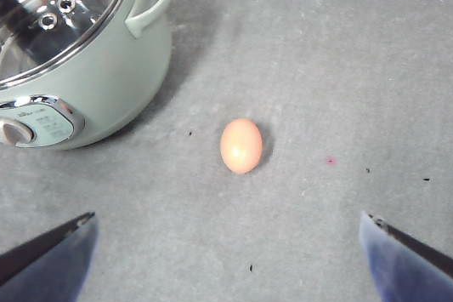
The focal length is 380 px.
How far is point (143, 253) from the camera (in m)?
0.38
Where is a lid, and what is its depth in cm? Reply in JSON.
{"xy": [31, 9], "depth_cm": 44.0}
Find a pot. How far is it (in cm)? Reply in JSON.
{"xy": [65, 31], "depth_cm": 45.4}
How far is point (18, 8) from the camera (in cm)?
43.5
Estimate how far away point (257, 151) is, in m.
0.38
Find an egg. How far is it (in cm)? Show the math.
Pixel: (241, 143)
Edges: (241, 118), (241, 173)
Size in pixels = 173 − 118 = 55 px
True size ≈ 5.6 cm
Depth = focal length × true size ÷ size in pixels = 380 × 5.6 ÷ 55 = 38.7 cm
